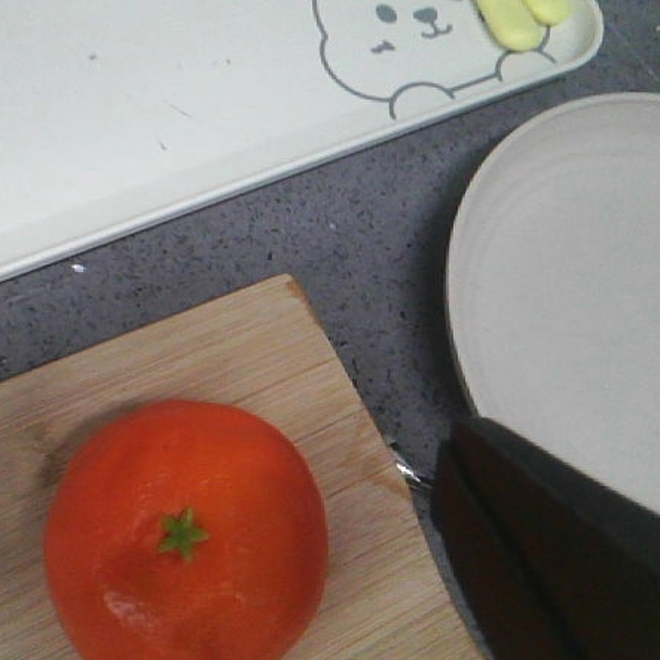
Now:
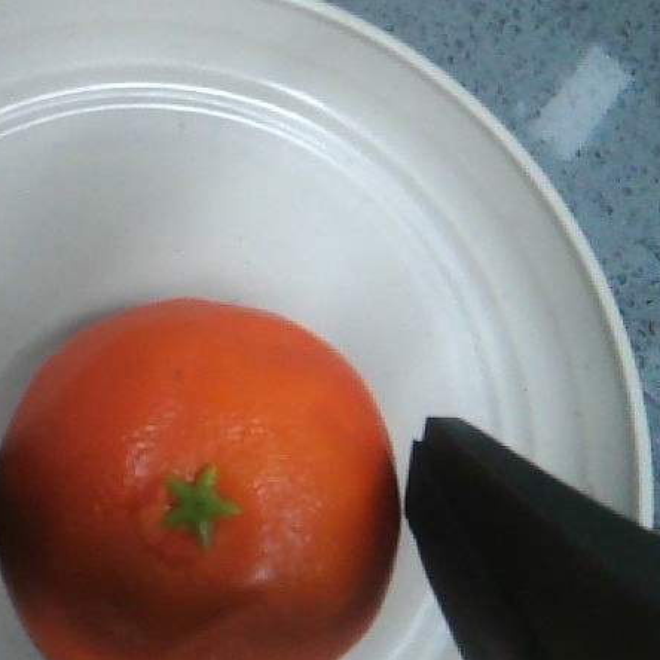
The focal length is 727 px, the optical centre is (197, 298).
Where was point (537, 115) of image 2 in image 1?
out of view
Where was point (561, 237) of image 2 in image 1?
out of view
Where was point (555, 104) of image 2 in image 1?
out of view
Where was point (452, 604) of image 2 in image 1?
on the gripper
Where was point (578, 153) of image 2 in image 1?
out of view
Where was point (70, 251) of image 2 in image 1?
[631, 240]
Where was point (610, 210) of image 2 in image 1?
out of view
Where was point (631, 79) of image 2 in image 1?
out of view
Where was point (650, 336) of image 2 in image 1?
out of view
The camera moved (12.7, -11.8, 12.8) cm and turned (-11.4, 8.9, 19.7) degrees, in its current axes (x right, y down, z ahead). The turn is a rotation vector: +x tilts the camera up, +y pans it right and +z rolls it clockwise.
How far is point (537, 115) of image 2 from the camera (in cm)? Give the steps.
In image 1: out of view, so can't triangulate
Estimated depth ≈ 19.7 cm
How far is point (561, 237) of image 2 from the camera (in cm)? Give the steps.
In image 1: out of view, so can't triangulate
Estimated depth ≈ 16.6 cm
